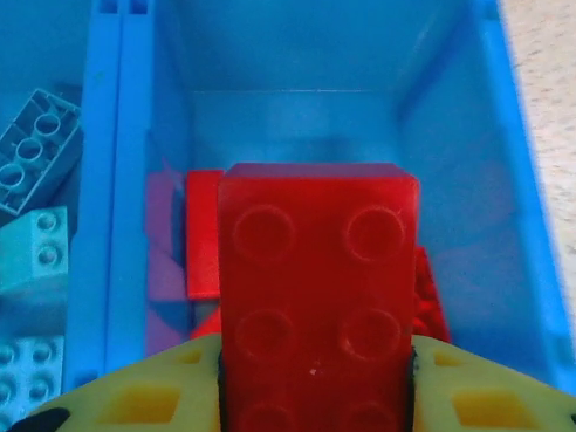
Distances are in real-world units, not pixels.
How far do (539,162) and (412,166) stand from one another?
3.84 inches

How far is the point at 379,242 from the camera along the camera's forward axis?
0.07m

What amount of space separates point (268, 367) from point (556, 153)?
0.29m

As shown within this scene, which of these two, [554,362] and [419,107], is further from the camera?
[419,107]

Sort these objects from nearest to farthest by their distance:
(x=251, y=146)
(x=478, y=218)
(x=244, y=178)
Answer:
(x=244, y=178)
(x=478, y=218)
(x=251, y=146)

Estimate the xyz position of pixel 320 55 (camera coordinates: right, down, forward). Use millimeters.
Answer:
(18, -88, 247)

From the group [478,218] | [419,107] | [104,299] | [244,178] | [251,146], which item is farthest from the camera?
[251,146]

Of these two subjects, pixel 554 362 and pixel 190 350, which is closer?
pixel 190 350

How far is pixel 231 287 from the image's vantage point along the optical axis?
73mm

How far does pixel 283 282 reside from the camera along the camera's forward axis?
0.239 ft

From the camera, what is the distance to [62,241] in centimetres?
21.5

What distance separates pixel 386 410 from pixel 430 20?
0.20 metres

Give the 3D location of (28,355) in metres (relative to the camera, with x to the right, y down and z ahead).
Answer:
(-0.120, 0.065, 0.220)

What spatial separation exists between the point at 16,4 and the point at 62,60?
1.64 inches

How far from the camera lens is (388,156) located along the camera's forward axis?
0.28 metres

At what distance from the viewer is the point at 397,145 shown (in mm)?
280

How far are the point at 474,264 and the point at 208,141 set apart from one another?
164 millimetres

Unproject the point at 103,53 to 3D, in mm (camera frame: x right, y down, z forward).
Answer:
(-66, -58, 163)

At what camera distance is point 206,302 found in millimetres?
235

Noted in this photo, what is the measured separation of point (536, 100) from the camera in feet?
0.99

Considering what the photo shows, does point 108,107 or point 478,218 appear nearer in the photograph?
point 108,107

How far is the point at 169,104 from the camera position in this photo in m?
0.20

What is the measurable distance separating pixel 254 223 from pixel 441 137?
6.97 inches
